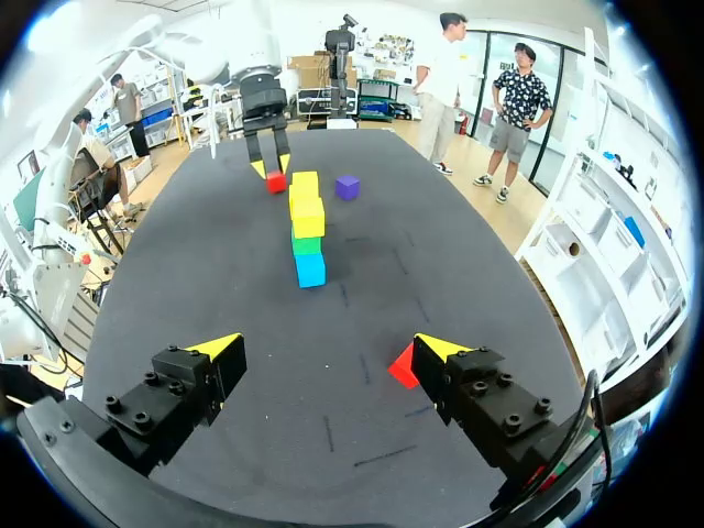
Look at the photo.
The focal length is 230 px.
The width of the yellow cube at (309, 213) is 3 cm.
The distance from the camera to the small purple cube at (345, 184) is 38 cm.
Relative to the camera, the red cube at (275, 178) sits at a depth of 39 cm.
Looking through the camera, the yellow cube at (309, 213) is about 22 cm away.
